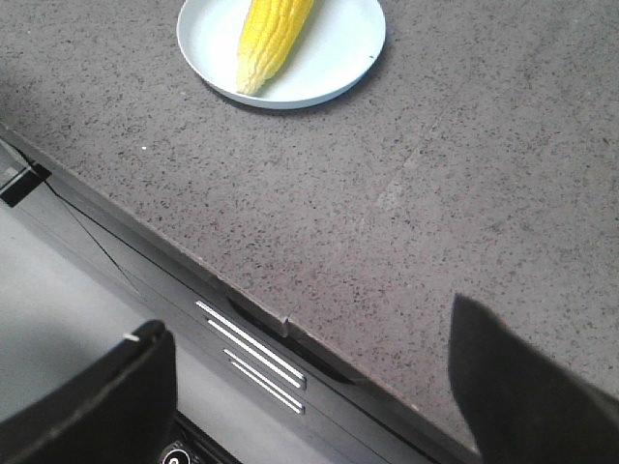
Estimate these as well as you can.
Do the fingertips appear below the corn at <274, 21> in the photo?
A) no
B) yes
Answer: B) yes
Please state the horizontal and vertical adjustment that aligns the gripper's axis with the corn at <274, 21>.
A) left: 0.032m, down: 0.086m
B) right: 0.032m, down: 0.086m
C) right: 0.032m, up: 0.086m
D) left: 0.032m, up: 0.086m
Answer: D) left: 0.032m, up: 0.086m
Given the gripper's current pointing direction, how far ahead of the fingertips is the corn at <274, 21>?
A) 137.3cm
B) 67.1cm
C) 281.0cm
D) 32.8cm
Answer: D) 32.8cm
